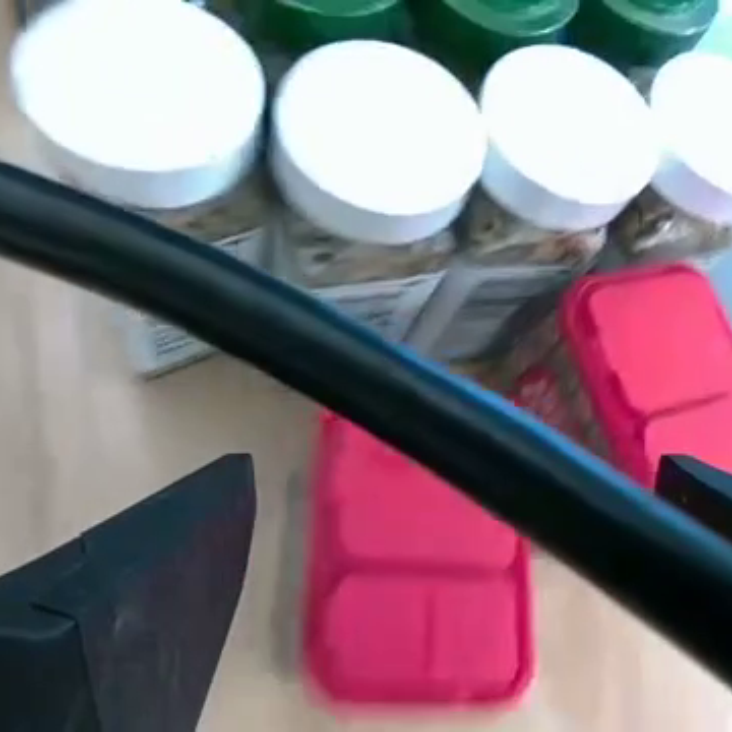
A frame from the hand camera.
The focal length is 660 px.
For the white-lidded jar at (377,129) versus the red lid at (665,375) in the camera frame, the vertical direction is up.
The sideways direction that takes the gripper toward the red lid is right.
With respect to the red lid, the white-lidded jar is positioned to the left in the frame.
